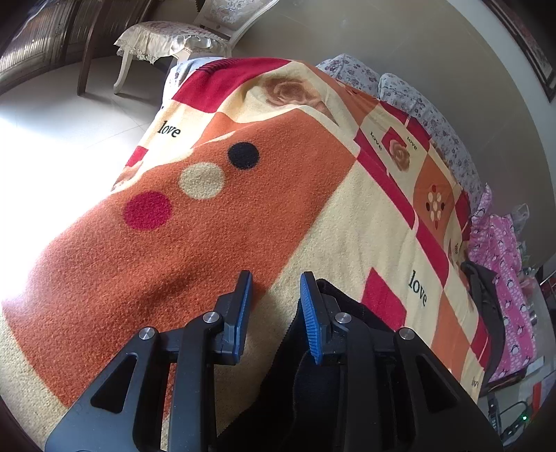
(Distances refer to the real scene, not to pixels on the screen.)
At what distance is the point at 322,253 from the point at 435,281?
229 millimetres

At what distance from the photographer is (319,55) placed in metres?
0.90

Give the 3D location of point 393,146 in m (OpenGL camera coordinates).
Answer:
(0.373, 0.255, -0.568)

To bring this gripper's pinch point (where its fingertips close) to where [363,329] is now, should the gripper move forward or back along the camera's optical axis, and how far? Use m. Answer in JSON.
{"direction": "back", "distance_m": 0.059}

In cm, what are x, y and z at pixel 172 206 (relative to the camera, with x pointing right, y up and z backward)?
(-6.5, 1.3, -12.5)

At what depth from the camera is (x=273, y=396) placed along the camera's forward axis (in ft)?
0.28

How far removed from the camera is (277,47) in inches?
36.33

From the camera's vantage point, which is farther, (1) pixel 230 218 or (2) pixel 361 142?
(2) pixel 361 142

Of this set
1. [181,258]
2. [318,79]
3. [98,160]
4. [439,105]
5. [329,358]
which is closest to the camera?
[329,358]

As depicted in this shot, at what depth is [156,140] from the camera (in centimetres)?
30.0

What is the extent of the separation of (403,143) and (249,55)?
3.369 feet

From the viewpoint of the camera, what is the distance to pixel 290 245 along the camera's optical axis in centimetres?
16.4

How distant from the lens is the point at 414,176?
0.58 m

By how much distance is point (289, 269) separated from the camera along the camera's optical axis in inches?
5.94

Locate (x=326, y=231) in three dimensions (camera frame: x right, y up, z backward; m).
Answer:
(0.048, -0.004, -0.195)

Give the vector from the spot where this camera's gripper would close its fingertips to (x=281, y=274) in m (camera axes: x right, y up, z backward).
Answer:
(0.004, 0.002, -0.014)

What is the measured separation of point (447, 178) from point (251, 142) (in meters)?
0.85

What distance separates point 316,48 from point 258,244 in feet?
4.21

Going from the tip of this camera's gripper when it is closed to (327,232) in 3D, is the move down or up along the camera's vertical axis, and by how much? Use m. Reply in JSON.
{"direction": "up", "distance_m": 0.030}

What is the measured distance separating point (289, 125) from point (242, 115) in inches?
4.95

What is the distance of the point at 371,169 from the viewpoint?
0.843 ft

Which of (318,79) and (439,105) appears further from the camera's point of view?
(439,105)

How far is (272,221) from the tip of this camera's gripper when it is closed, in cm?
5.3

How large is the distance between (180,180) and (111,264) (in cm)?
7.5

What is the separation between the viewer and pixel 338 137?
250 millimetres

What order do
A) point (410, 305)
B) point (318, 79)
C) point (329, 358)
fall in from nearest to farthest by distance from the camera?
point (329, 358) < point (410, 305) < point (318, 79)

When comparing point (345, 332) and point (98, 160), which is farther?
point (98, 160)
